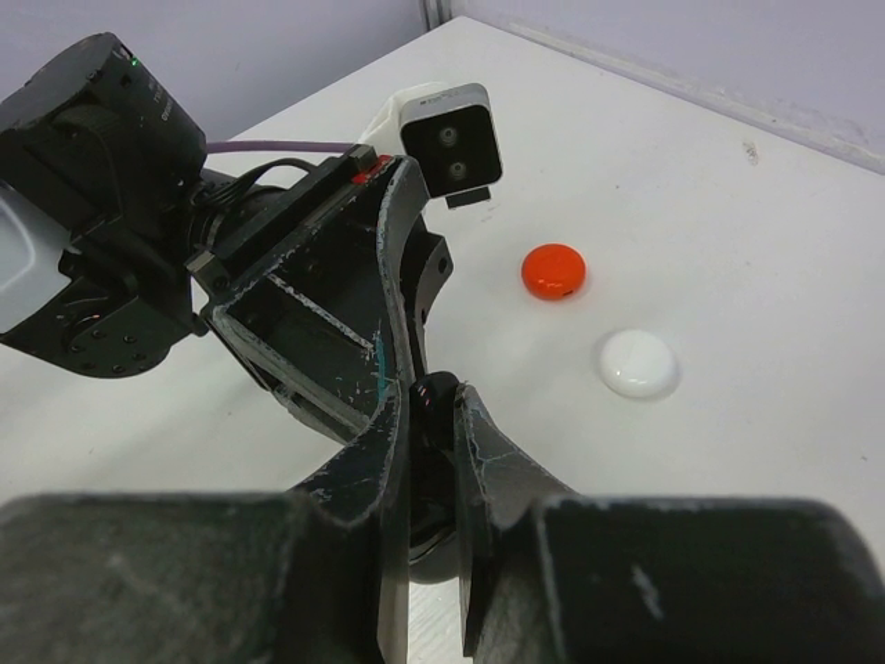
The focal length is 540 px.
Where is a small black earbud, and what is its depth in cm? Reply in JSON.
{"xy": [443, 393], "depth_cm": 14.1}
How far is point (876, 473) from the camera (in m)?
0.305
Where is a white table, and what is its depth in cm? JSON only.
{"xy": [775, 222], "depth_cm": 42.8}
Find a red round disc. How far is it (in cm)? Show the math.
Position in the image: (553, 270)
Edges: (522, 272), (587, 272)
Size in the image = 587 - 522 = 65 px
Real size: about 4.9 cm
Distance = focal length * real size / size in the image = 540 * 4.9 / 65 = 40.7 cm
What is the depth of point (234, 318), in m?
0.178
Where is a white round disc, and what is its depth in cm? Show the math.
Position in the image: (636, 364)
Edges: (598, 365), (679, 365)
Size in the image = 679 - 598 = 81 px
Real size: about 5.1 cm
Distance = focal length * real size / size in the image = 540 * 5.1 / 81 = 34.0 cm
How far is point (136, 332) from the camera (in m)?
0.259
